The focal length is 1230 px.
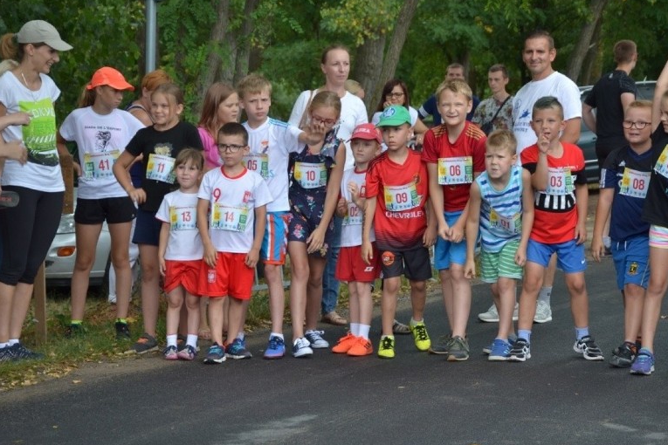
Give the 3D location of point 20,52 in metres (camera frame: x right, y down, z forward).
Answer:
(-2.15, -1.16, 8.42)

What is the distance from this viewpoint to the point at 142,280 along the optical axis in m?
8.95

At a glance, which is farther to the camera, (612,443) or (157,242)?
(157,242)

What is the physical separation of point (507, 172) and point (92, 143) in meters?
3.05

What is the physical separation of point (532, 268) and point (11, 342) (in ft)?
11.6

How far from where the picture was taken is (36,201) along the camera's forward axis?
8319 millimetres

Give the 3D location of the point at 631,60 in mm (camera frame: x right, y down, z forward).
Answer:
(2679, -1457, 11031)

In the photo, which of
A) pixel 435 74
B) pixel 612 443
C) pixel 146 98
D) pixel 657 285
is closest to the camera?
pixel 612 443

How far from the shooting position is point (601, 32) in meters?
30.2

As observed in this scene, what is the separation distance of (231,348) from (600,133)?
4544mm

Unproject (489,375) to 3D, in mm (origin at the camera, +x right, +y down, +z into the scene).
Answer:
(990, 976, 7816)

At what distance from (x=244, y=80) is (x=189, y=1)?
8.28ft

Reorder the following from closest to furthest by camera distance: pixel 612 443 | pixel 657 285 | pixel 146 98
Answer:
1. pixel 612 443
2. pixel 657 285
3. pixel 146 98

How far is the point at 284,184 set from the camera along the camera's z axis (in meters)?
8.78

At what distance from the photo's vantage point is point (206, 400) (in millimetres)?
7156

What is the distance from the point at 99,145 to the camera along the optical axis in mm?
9052

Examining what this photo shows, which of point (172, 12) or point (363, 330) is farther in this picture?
point (172, 12)

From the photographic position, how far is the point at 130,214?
9.10 meters

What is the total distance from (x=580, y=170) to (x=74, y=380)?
365 centimetres

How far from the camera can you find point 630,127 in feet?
26.5

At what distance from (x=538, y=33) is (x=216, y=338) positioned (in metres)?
3.44

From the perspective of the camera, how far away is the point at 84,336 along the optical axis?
357 inches

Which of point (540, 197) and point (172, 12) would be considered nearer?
point (540, 197)
